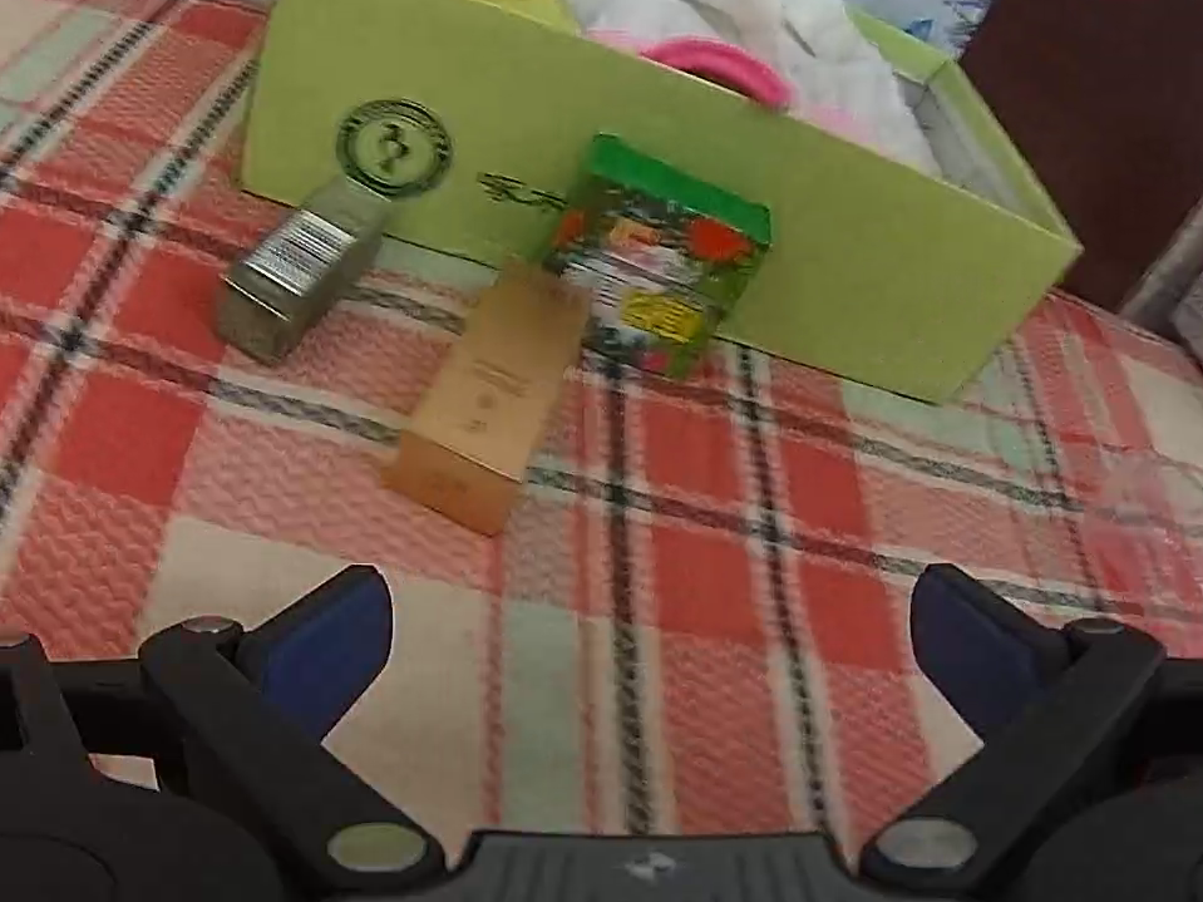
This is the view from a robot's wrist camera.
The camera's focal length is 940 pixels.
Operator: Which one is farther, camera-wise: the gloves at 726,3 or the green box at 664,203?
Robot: The gloves.
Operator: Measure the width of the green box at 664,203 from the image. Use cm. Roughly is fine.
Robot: 6cm.
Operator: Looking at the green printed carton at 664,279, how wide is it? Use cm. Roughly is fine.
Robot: 6cm.
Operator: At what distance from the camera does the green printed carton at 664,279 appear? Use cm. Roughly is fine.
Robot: 28cm.
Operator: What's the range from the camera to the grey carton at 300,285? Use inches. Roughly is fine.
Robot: 9in.
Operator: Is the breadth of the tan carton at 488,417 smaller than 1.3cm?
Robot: No.
